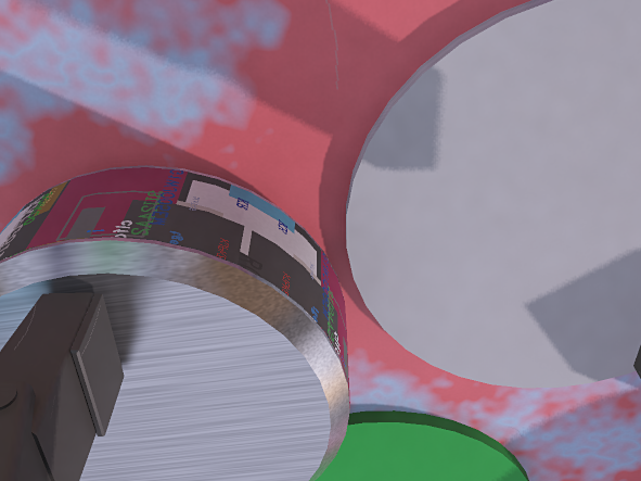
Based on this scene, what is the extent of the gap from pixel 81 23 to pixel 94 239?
0.138ft

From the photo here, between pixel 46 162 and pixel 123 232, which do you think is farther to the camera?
pixel 46 162

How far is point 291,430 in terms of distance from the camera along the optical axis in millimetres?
133

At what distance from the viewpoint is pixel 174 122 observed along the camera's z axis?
0.132m

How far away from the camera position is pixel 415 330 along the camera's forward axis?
0.159 m

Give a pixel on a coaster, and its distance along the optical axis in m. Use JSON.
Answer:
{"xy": [540, 187], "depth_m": 0.136}

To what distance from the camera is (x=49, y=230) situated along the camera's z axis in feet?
0.383

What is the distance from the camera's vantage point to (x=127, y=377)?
0.408 feet

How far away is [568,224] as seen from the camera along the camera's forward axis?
0.141 m

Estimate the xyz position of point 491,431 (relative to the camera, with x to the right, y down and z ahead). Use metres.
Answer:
(0.049, 0.054, 0.186)

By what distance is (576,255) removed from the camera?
14.6cm

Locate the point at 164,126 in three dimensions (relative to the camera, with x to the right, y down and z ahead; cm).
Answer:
(-3.2, -2.3, 13.3)

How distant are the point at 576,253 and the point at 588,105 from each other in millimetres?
36

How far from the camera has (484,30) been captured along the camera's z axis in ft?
0.384

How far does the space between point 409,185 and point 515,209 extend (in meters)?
0.024

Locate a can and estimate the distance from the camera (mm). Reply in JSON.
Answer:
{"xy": [183, 333], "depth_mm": 118}

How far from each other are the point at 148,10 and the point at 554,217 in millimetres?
93
